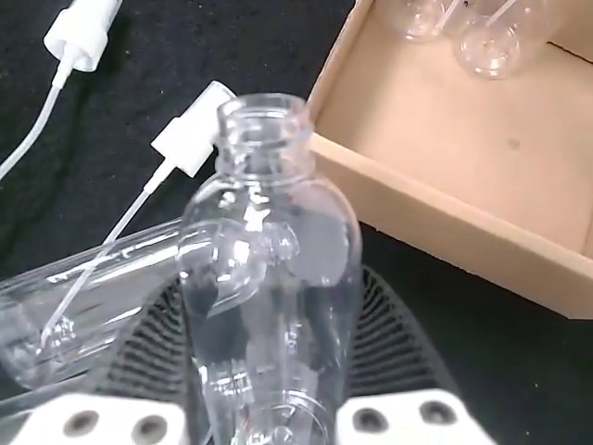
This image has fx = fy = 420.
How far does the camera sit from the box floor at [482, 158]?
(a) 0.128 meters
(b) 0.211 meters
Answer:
(b) 0.211 meters
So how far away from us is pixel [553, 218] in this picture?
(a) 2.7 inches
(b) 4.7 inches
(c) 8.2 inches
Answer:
(c) 8.2 inches
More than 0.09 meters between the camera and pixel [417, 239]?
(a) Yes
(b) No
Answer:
(a) Yes
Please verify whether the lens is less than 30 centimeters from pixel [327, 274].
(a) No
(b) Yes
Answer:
(b) Yes
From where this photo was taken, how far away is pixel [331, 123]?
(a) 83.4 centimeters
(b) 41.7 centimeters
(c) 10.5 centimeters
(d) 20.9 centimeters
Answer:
(d) 20.9 centimeters
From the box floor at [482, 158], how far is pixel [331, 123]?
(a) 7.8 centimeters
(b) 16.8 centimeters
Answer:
(a) 7.8 centimeters
